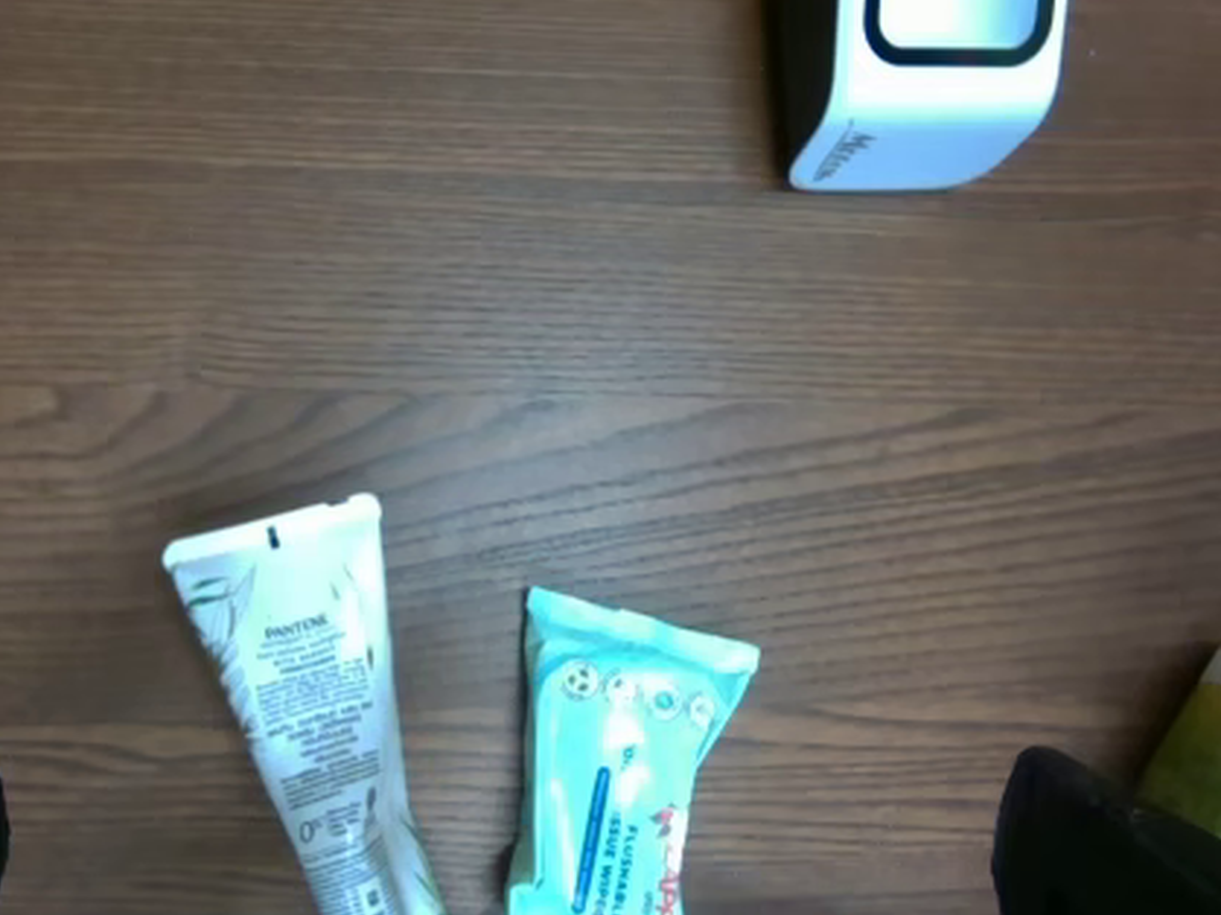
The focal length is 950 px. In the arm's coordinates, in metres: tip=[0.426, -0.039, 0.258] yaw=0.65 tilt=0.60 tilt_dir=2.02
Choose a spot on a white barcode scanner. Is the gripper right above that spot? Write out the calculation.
White barcode scanner: at (919, 42)
Where the gripper would land: (386, 650)
Gap right in the image ≈ 0.182 m
Gap up in the image ≈ 0.217 m
Image right, in the arm's axes = (cos(yaw), sin(yaw)) = (cos(0.65), sin(0.65)) = (0.796, 0.605)
Image up, in the arm's axes = (-sin(yaw), cos(yaw)) = (-0.605, 0.796)
Move = gap right × image right + gap up × image up = 0.182 × (0.796, 0.605) + 0.217 × (-0.605, 0.796) = (0.014, 0.283) m
Goal = tip + move = (0.426, -0.039) + (0.014, 0.283) = (0.440, 0.244) m
Distance to move = √(0.014² + 0.283²) = 0.283 m
Lined up (within 0.02 m)? 0.283 ≥ 0.02, so no
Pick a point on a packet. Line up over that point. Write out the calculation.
Packet: at (639, 680)
Where the gripper would land: (386, 650)
Gap right in the image ≈ 0.081 m
Gap up in the image ≈ -0.008 m
Image right, in the arm's axes = (cos(yaw), sin(yaw)) = (cos(0.65), sin(0.65)) = (0.796, 0.605)
Image up, in the arm's axes = (-sin(yaw), cos(yaw)) = (-0.605, 0.796)
Move = gap right × image right + gap up × image up = 0.081 × (0.796, 0.605) + (-0.008) × (-0.605, 0.796) = (0.069, 0.043) m
Goal = tip + move = (0.426, -0.039) + (0.069, 0.043) = (0.495, 0.004) m
Distance to move = √(0.069² + 0.043²) = 0.081 m
Already lined up (within 0.02 m)? 0.081 ≥ 0.02, so no
